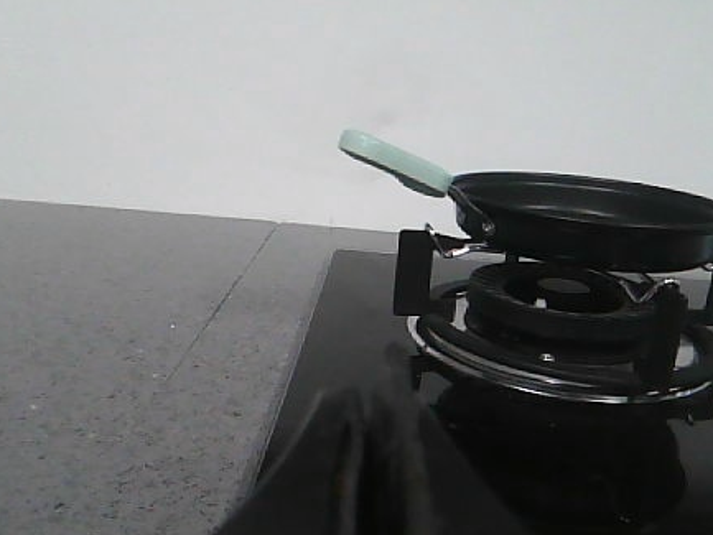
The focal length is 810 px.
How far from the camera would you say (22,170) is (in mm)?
743

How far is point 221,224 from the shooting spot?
722 millimetres

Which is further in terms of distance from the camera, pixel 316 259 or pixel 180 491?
pixel 316 259

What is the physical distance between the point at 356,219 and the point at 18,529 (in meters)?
0.495

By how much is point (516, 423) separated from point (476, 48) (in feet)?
1.359

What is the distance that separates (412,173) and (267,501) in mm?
328

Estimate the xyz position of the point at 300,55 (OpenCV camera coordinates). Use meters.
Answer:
(-0.048, -0.184, 0.700)

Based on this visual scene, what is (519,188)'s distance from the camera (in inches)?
20.70

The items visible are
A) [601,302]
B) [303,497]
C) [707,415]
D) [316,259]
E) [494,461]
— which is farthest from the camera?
[316,259]

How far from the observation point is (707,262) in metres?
0.409

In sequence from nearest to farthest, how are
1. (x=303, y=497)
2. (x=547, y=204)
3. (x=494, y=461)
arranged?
(x=303, y=497) → (x=494, y=461) → (x=547, y=204)

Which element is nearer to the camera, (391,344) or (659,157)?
(391,344)

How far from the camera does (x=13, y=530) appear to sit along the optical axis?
27.9cm

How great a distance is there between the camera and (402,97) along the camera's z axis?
2.323 feet

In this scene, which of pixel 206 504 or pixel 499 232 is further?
pixel 499 232

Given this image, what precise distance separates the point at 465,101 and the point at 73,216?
357 mm

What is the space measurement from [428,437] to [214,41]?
645 mm

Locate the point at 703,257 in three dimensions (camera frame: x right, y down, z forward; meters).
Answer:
(0.174, -0.005, 0.402)

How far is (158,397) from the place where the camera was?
38.4cm

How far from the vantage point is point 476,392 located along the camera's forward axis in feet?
1.320

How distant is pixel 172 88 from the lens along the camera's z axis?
71.4 cm

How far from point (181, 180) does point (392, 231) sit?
0.649 feet

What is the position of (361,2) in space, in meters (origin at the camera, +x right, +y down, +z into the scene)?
(0.004, -0.225, 0.685)
